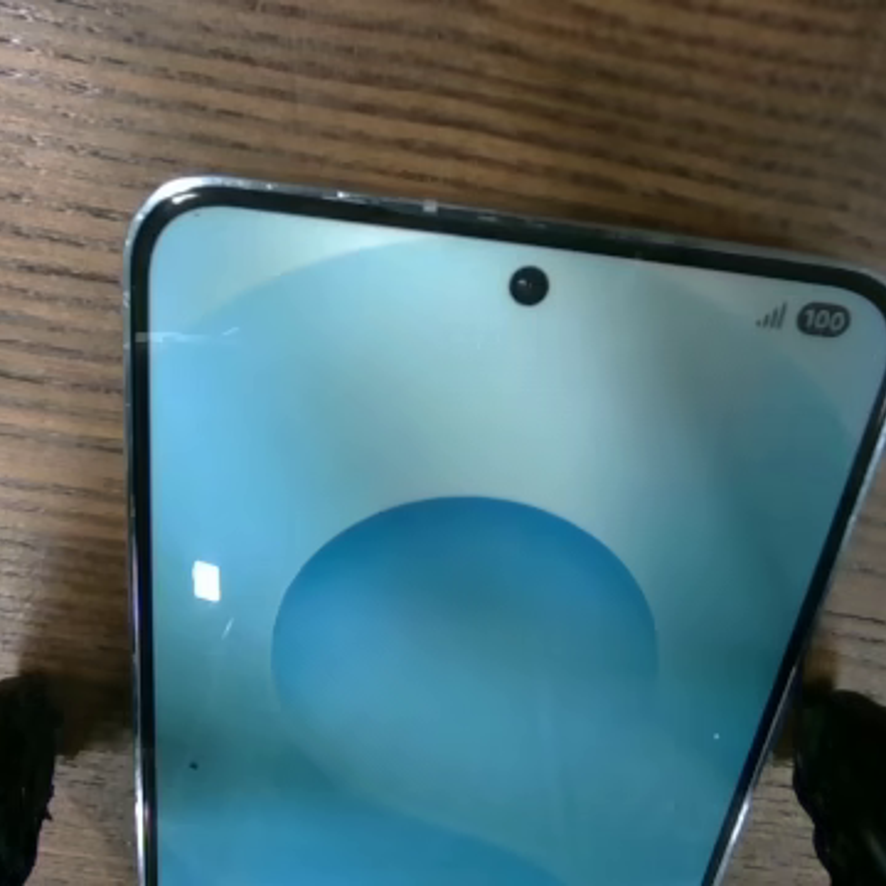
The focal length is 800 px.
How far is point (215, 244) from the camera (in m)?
0.073
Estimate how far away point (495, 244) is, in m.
0.073
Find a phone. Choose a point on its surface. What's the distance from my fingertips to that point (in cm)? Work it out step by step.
Where the fingertips would meet: pixel (431, 727), depth: about 9.5 cm
Phone: pixel (505, 431), depth: about 8.0 cm
Ahead = object depth - fingertip depth = 8.0 - 9.5 = -1.5 cm
Right of the fingertips: about 0.8 cm
Down from the fingertips: about -3.5 cm
Distance = sqrt(ahead^2 + right^2 + down^2) = sqrt((-1.5)^2 + 0.8^2 + (-3.5)^2) = 3.9 cm
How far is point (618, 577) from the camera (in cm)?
8.6
